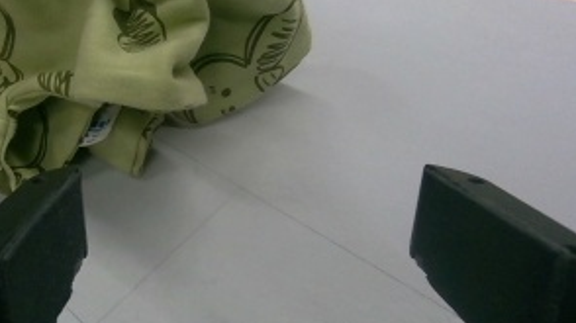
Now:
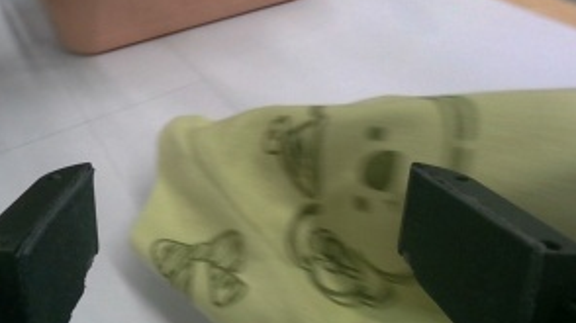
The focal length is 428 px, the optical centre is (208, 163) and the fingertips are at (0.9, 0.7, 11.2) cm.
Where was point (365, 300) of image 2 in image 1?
[7, 86]
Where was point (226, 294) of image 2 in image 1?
out of view
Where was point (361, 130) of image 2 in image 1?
out of view
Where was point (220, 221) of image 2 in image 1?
out of view
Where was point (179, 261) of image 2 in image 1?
out of view
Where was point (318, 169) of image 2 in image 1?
out of view
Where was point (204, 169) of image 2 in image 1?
out of view
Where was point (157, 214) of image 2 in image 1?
out of view
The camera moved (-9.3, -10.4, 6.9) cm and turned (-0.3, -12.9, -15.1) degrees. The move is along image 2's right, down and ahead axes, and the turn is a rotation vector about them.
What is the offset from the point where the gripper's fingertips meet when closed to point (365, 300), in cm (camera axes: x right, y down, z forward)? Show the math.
In image 1: (7, 86)
Lens distortion: small
Without the rotation = (7, 86) rotated by (0.3, 12.9, 15.1) degrees = (139, 55)
Shift in y = 55 − 300 = -245 px
Pixels from centre = 55 − 163 = -108 px
Depth = (focal length × move down − pixels from centre × move ahead) ÷ shift = (428 × (-10.4) − (-108) × 6.9) ÷ (-245) = (-4451.2 − (-745.2)) ÷ (-245) = -3706 ÷ (-245) = 15.1 cm
Right of the camera = (x − centre x) × depth ÷ focal length = (365 − 208) × 15.1 ÷ 428 = 5.5 cm
Down from the camera = (y − centre y) × depth ÷ focal length = (300 − 163) × 15.1 ÷ 428 = 4.8 cm
Offset = (right, down, depth) − fingertips = (5.5, 4.8, 15.1) − (0.9, 0.7, 11.2) = (4.6, 4.1, 3.9) cm
Between the fingers? no
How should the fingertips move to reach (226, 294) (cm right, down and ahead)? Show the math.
In image 1: out of view, so can't triangulate
Depth by eye ≈ 16.4 cm
Right of the camera = (x − centre x) × depth ÷ focal length = (226 − 208) × 16.4 ÷ 428 = 0.7 cm
Down from the camera = (y − centre y) × depth ÷ focal length = (294 − 163) × 16.4 ÷ 428 = 5.0 cm
Offset = (right, down, depth) − fingertips = (0.7, 5.0, 16.4) − (0.9, 0.7, 11.2) = (-0.2, 4.3, 5.2) cm
Between the fingers? no
